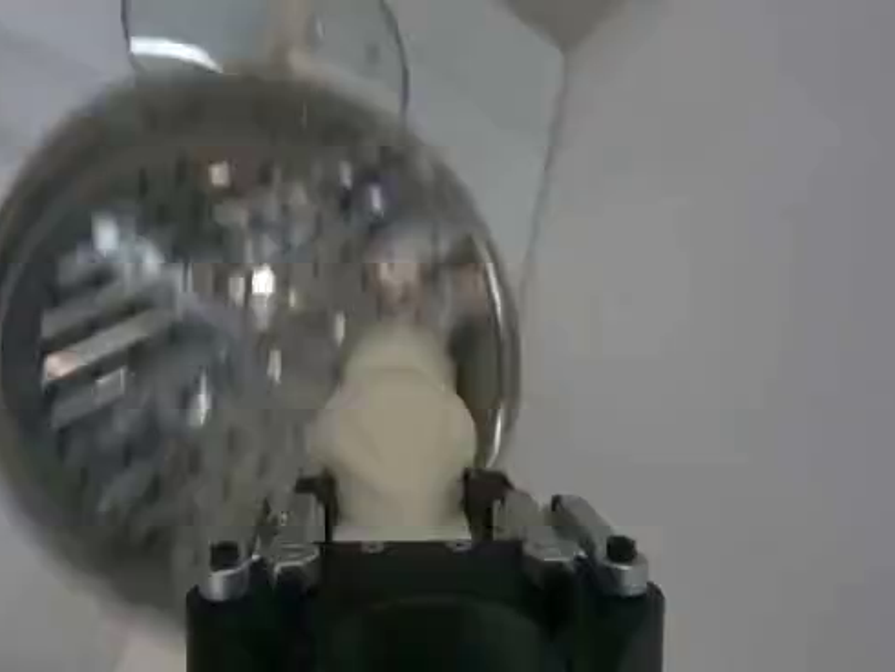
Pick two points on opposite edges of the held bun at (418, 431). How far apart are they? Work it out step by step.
True size ≈ 5.7 cm
Opposite edges: (315, 431), (475, 431)
Size in pixels = 475 − 315 = 160 px
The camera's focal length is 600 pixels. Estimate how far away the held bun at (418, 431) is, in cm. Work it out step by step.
Distance = focal length × true size / size in pixels = 600 × 5.7 / 160 = 21.4 cm
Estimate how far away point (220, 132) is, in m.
0.363
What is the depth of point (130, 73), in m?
0.517
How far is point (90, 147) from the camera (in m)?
0.298
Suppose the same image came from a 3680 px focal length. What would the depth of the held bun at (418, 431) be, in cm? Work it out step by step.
Distance = focal length × true size / size in pixels = 3680 × 5.7 / 160 = 131.1 cm
